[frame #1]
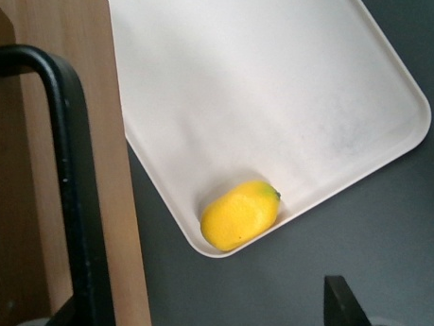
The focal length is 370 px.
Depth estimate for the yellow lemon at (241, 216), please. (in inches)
Approximately 13.0 inches
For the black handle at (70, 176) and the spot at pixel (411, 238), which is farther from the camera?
The spot at pixel (411, 238)
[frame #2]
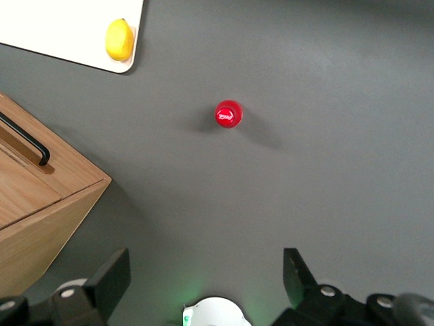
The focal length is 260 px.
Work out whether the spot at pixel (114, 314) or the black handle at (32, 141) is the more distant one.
The spot at pixel (114, 314)
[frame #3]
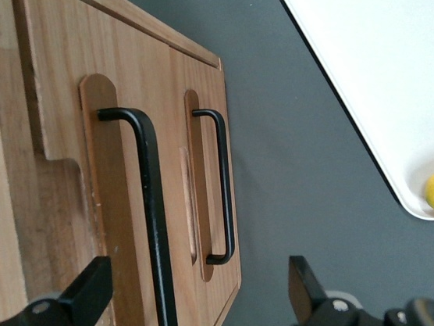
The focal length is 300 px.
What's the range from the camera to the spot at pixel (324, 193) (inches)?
Approximately 16.1 inches
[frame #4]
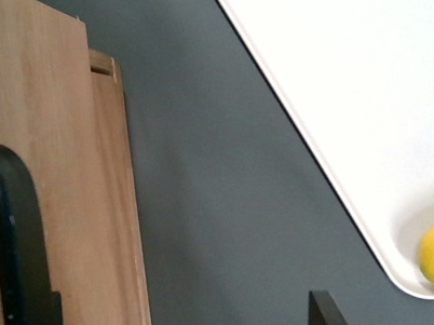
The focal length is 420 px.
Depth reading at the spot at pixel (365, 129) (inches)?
Approximately 13.4 inches
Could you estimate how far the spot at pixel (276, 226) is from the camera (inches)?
Approximately 14.5 inches
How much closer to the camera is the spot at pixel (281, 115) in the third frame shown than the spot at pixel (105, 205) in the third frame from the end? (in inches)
10.0 inches
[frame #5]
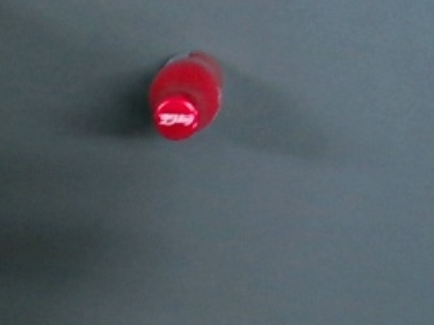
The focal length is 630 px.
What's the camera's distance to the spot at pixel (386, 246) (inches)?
Approximately 23.6 inches
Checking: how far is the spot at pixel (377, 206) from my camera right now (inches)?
Approximately 23.3 inches
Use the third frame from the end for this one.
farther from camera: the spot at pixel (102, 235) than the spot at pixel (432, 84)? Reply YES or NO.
NO
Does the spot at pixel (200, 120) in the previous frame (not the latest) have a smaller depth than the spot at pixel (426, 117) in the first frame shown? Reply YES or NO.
NO
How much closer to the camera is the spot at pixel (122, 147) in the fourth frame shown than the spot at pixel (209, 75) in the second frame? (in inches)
7.7 inches
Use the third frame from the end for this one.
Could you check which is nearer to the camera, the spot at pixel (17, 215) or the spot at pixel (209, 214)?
The spot at pixel (17, 215)
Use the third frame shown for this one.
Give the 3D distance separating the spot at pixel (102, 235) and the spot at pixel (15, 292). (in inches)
Approximately 1.9 inches
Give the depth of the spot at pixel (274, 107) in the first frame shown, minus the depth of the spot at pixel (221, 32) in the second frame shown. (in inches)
-7.6 inches
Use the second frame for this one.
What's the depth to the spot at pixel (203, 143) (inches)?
Approximately 24.0 inches
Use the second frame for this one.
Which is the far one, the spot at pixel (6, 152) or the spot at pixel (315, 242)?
The spot at pixel (315, 242)
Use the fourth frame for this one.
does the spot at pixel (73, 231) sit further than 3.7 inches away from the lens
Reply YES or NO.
YES
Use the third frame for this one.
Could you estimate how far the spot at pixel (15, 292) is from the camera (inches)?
Approximately 5.4 inches
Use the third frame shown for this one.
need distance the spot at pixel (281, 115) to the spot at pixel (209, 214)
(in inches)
Approximately 6.8 inches
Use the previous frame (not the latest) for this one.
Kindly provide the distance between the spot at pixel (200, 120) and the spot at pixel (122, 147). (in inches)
Approximately 3.0 inches
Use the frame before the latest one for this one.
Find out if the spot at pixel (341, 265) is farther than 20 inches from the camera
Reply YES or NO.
NO
